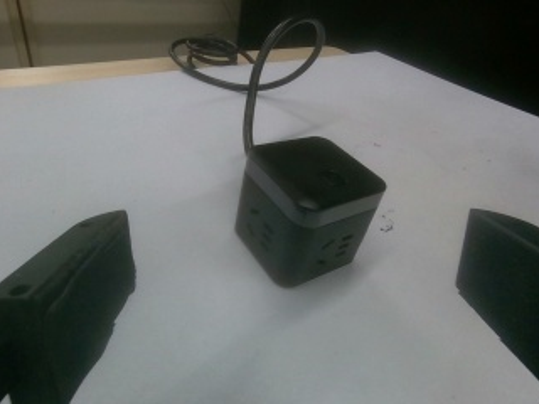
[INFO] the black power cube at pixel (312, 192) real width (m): 0.073
